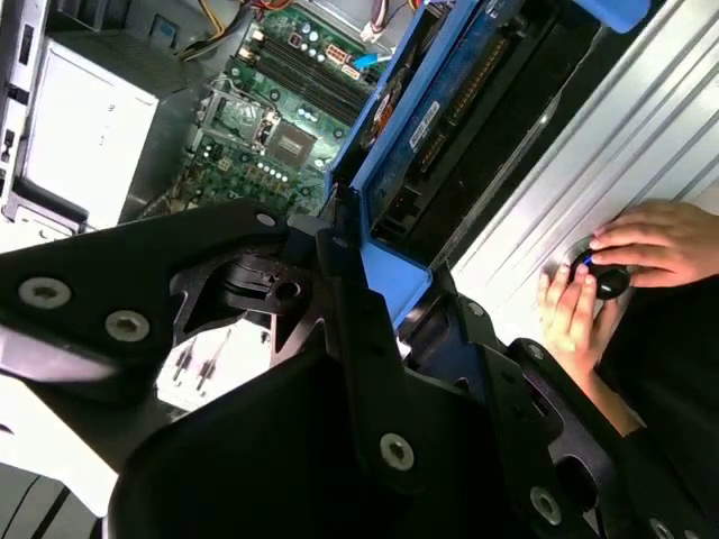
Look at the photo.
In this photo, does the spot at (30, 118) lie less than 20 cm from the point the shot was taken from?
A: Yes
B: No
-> B
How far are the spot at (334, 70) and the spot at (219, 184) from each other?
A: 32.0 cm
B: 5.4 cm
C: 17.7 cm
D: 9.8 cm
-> C
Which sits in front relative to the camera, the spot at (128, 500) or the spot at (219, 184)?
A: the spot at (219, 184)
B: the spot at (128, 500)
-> B
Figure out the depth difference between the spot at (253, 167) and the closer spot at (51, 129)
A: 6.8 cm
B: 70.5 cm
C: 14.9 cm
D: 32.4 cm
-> C
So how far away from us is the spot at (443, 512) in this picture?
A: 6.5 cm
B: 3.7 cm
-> A
